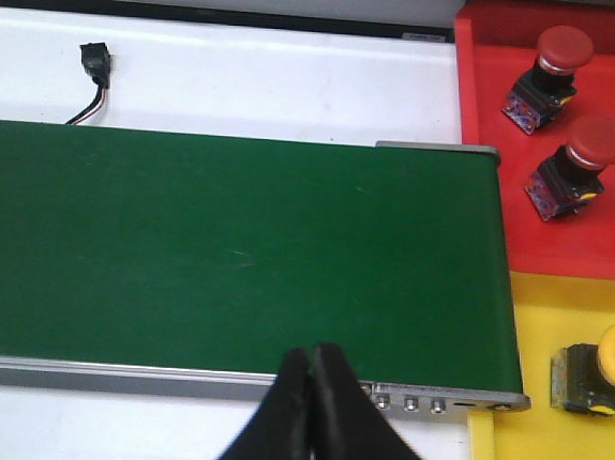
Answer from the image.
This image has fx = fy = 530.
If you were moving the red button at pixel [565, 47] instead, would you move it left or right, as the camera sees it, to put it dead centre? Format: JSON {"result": "left"}
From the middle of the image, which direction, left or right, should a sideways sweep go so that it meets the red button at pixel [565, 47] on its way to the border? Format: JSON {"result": "right"}
